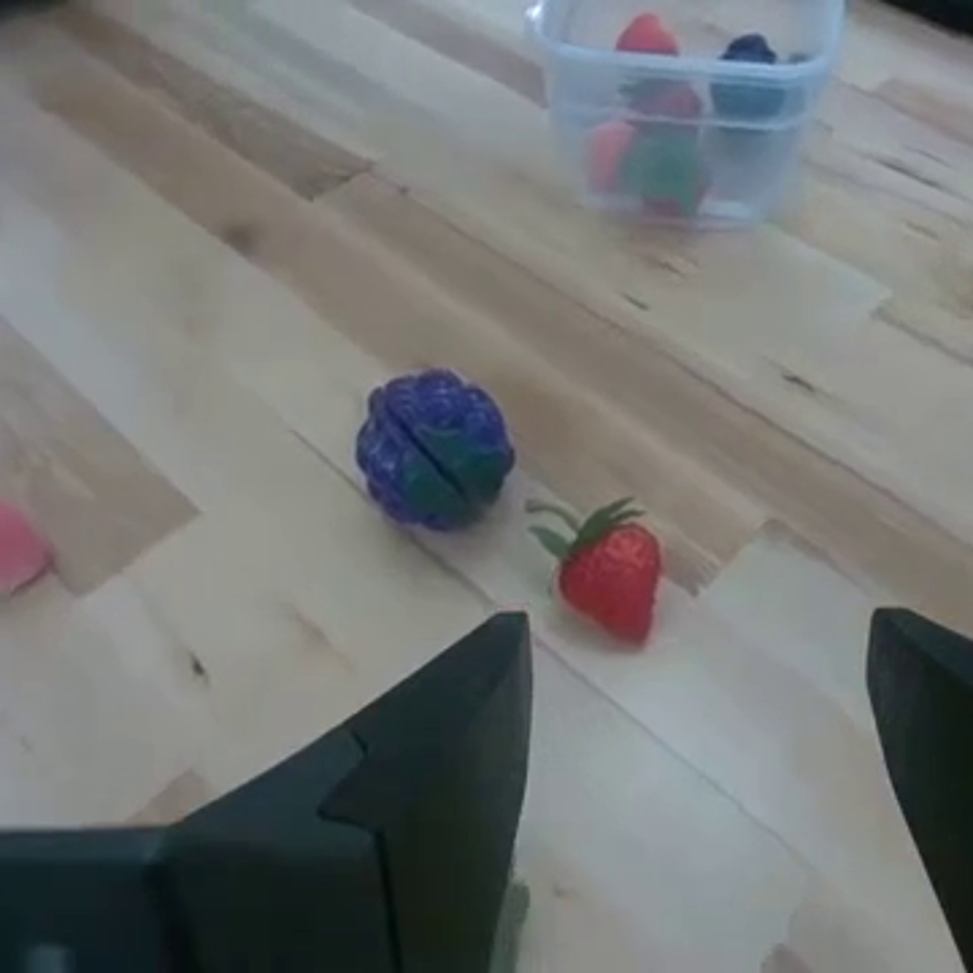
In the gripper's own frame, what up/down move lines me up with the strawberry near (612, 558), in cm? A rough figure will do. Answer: 5 centimeters down.
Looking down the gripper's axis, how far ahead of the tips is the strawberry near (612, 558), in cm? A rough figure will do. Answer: 14 centimeters.
